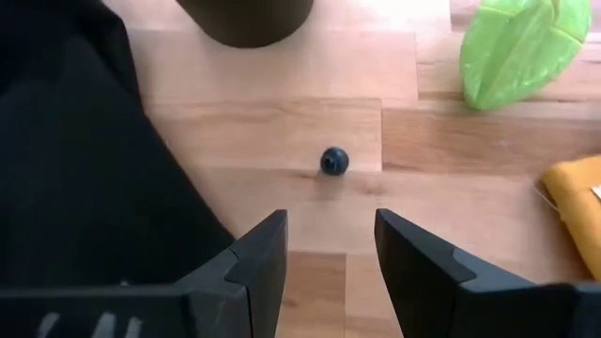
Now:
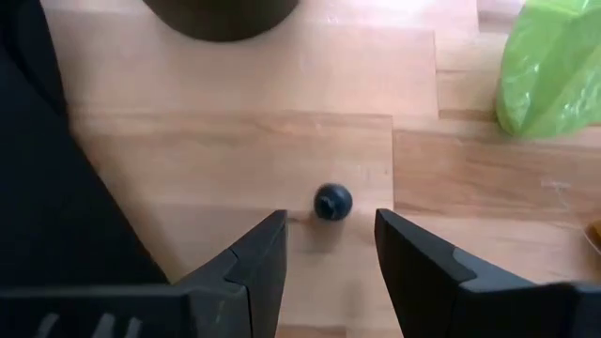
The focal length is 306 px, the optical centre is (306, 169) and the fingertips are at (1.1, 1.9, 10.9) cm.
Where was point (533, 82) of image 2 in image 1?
[483, 67]
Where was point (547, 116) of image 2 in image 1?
[492, 92]
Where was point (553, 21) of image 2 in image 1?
[497, 20]
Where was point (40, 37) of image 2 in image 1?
[124, 48]
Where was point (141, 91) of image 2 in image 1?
[193, 86]
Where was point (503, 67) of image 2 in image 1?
[462, 57]
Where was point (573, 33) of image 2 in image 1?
[510, 28]
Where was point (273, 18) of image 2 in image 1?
[290, 28]
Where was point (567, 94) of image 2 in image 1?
[505, 74]
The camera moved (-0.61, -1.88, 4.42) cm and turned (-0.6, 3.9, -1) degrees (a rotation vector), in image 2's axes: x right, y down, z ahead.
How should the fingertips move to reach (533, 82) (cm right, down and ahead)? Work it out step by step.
Same point in image 1: (483, 67)
Lens distortion: small
With the camera's turn undone = (483, 67) rotated by (0.6, -3.9, 1) degrees = (458, 70)
Shift in x = 458 - 533 = -75 px
Pixels from centre = 458 - 306 = 152 px
Depth = (focal length × move right - pixels from centre × move ahead) / shift = (306 × (-0.61) - 152 × 4.42) / (-75) = (-186.66 - 671.84) / (-75) = -858.5 / (-75) = 11.4 cm
Right of the camera ≈ 8.6 cm
Down from the camera ≈ -3.3 cm
Offset = (right, down, depth) - fingertips = (8.6, -3.3, 11.4) - (1.1, 1.9, 10.9) = (7.5, -5.2, 0.5) cm
Between the fingers? no
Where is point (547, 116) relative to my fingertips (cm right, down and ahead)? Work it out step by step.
Same point in image 1: (492, 92)
Lens distortion: small
With the camera's turn undone = (492, 92) rotated by (0.6, -3.9, 1) degrees = (466, 95)
Shift in x = 466 - 547 = -81 px
Pixels from centre = 466 - 306 = 160 px
Depth = (focal length × move right - pixels from centre × move ahead) / shift = (306 × (-0.61) - 160 × 4.42) / (-81) = (-186.66 - 707.2) / (-81) = -893.86 / (-81) = 11.0 cm
Right of the camera = (x - centre x) × depth / focal length = (547 - 306) × 11.0 / 306 = 8.7 cm
Down from the camera = (y - centre y) × depth / focal length = (116 - 169) × 11.0 / 306 = -1.9 cm
Offset = (right, down, depth) - fingertips = (8.7, -1.9, 11.0) - (1.1, 1.9, 10.9) = (7.6, -3.8, 0.1) cm
Between the fingers? no
